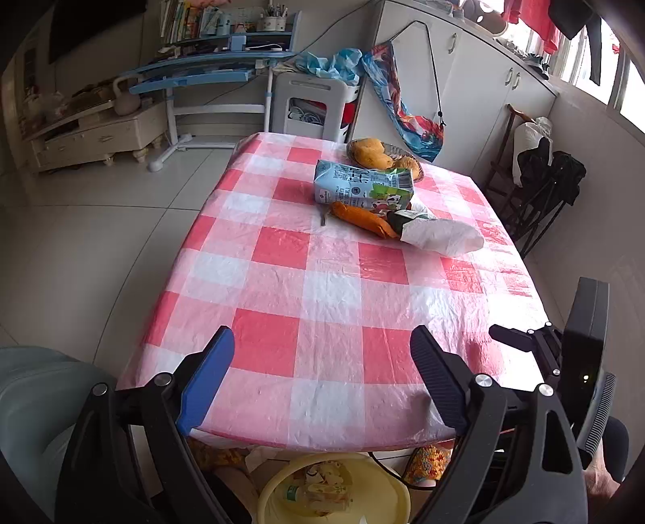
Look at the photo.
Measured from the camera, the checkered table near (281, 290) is nine inches away.
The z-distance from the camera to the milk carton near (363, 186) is eleven inches.
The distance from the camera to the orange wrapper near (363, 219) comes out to eleven inches.
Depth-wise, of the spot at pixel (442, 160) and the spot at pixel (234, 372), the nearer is the spot at pixel (234, 372).
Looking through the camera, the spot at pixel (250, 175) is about thirteen inches away.
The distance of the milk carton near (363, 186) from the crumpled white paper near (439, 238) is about four inches.
